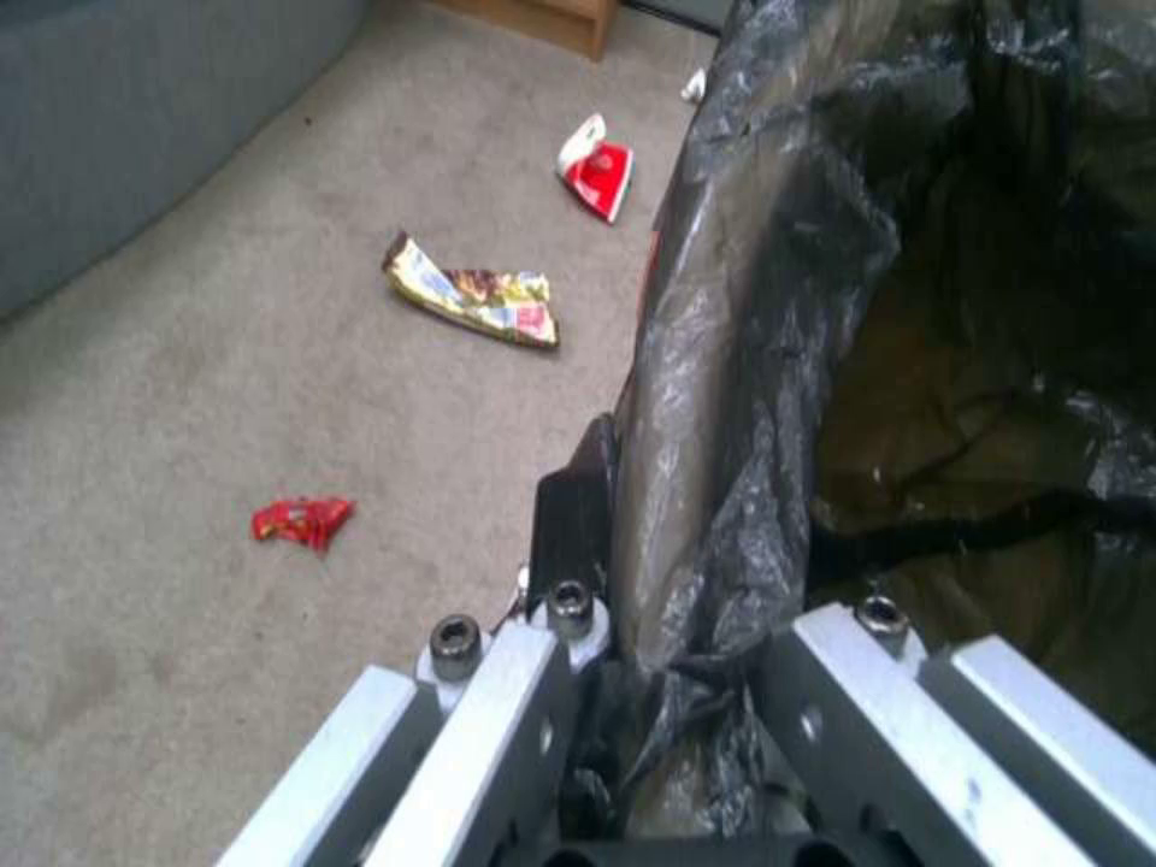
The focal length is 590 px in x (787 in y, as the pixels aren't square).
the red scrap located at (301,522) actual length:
6.9 cm
